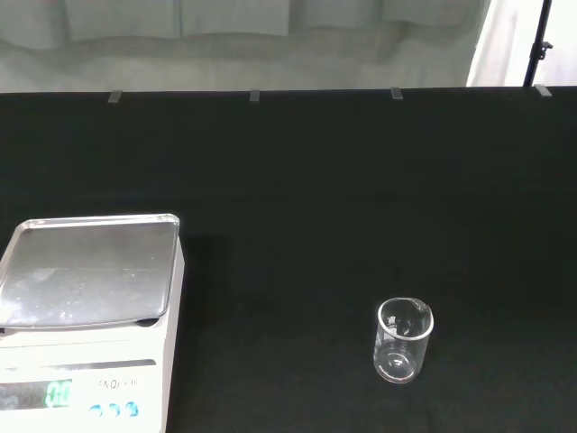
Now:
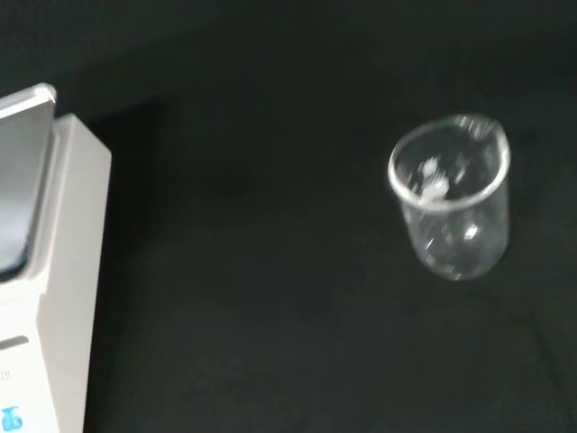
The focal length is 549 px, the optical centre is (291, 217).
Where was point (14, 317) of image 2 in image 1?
[146, 348]
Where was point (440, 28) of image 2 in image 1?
[395, 247]
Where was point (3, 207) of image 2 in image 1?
[142, 282]
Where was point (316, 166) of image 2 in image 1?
[319, 305]
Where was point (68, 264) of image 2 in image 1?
[171, 326]
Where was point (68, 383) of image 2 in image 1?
[166, 396]
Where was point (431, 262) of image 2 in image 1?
[381, 369]
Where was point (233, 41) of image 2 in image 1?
[269, 216]
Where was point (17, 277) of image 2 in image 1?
[152, 324]
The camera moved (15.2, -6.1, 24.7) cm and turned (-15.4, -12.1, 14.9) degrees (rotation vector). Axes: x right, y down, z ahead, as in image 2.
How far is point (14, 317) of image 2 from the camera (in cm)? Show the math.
In image 1: (146, 348)
Lens distortion: small
Without the rotation = (146, 348) rotated by (15.4, 12.1, -14.9) degrees = (285, 214)
Shift in x = 285 - 14 = 271 px
Pixels from centre = 285 - 291 = -6 px
Depth = (focal length * move right - pixels from centre * move ahead) / shift = (549 * 15.2 - (-6) * 24.7) / 271 = (8344.8 - (-148.2)) / 271 = 8493 / 271 = 31.3 cm
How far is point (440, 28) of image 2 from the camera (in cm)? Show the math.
In image 1: (395, 247)
Lens distortion: small
Without the rotation = (395, 247) rotated by (15.4, 12.1, -14.9) degrees = (511, 49)
Shift in x = 511 - 440 = 71 px
Pixels from centre = 511 - 291 = 220 px
Depth = (focal length * move right - pixels from centre * move ahead) / shift = (549 * 15.2 - 220 * 24.7) / 71 = (8344.8 - 5434) / 71 = 2910.8 / 71 = 41.0 cm
